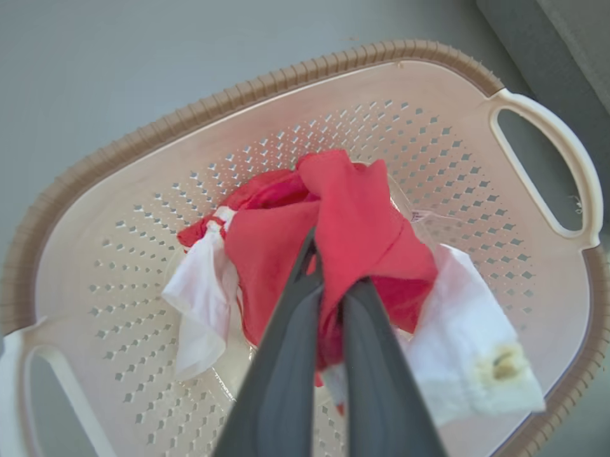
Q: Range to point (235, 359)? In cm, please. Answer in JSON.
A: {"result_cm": 25.8}
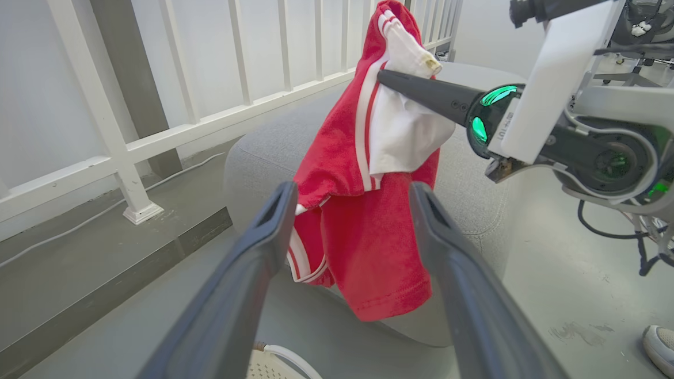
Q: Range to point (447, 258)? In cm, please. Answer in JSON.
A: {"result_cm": 7.5}
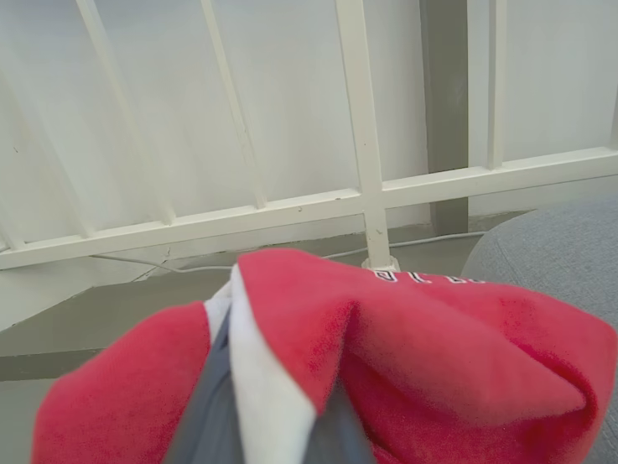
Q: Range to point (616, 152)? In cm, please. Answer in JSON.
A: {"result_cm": 69.6}
